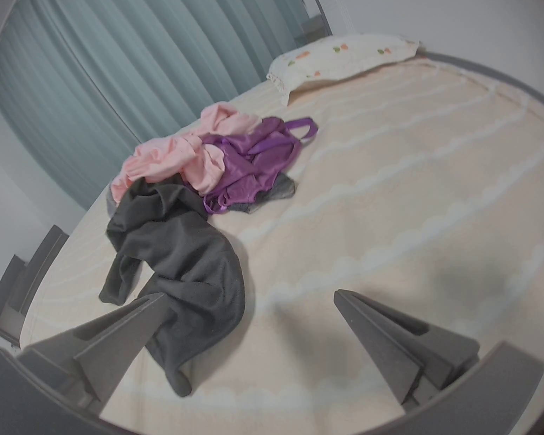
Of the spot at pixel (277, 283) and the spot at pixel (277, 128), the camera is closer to the spot at pixel (277, 283).
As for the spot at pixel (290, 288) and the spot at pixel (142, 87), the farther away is the spot at pixel (142, 87).
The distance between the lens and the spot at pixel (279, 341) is 121 mm.
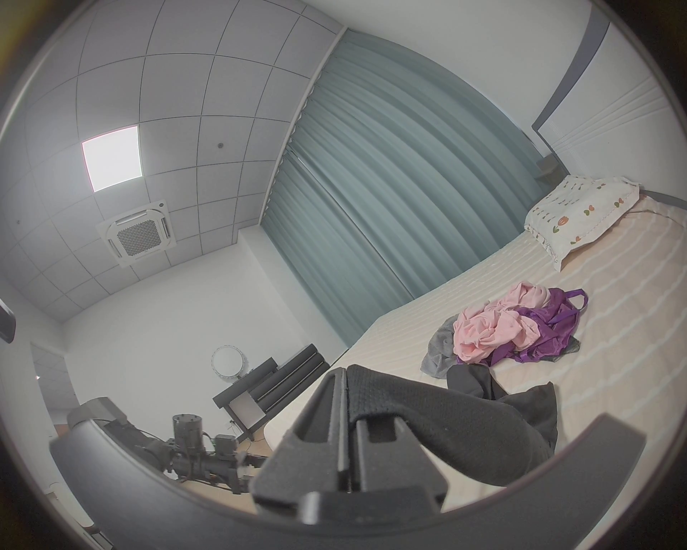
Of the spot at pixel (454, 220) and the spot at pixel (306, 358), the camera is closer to the spot at pixel (454, 220).
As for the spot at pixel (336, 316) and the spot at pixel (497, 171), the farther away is the spot at pixel (336, 316).
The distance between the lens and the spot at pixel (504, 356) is 350 mm.
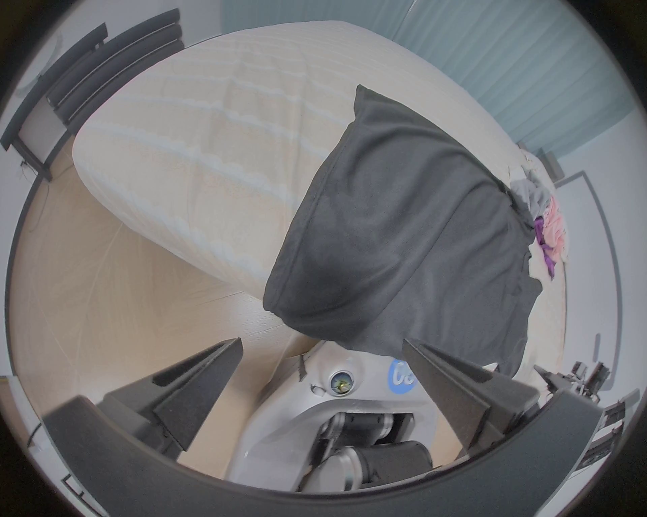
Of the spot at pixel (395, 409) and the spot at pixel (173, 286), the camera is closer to the spot at pixel (395, 409).
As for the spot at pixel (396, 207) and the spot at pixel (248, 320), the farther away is the spot at pixel (248, 320).
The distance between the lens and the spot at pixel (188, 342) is 436 mm.
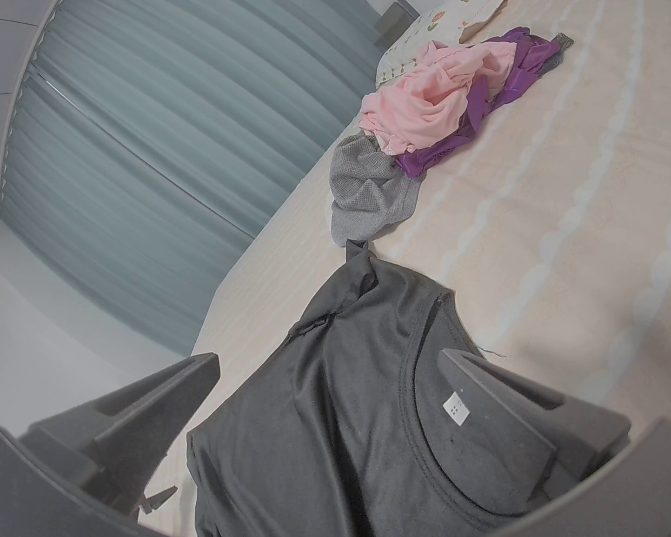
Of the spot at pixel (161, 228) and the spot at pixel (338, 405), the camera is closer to the spot at pixel (338, 405).
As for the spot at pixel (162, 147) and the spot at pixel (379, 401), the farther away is the spot at pixel (162, 147).
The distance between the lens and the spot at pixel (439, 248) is 232 mm.
